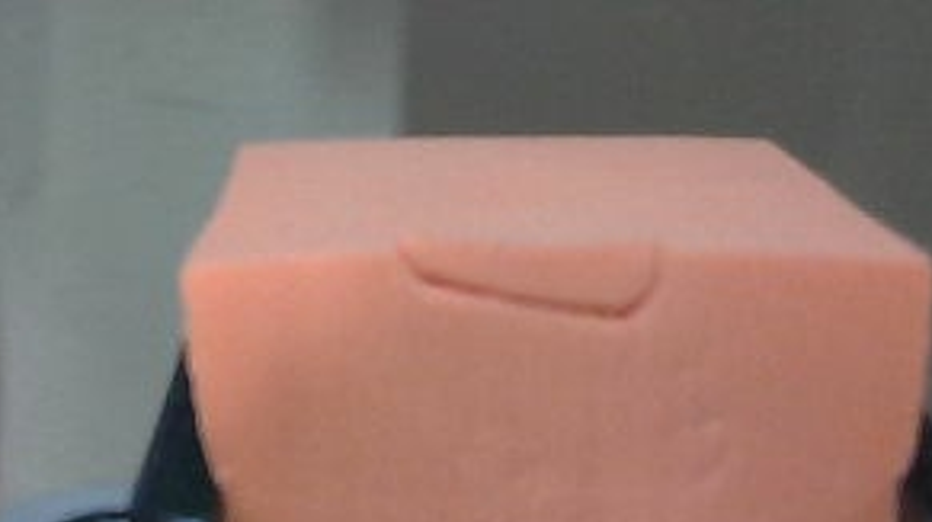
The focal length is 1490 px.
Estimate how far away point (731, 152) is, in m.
0.158
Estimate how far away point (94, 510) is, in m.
0.113
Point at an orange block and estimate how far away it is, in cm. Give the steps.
Location: (558, 408)
Edge pixels: (219, 477), (898, 477)
Apparent size = 898 - 219 = 679 px
True size: about 5.6 cm
Distance = focal length * true size / apparent size = 1490 * 5.6 / 679 = 12.3 cm
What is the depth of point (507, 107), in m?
0.262
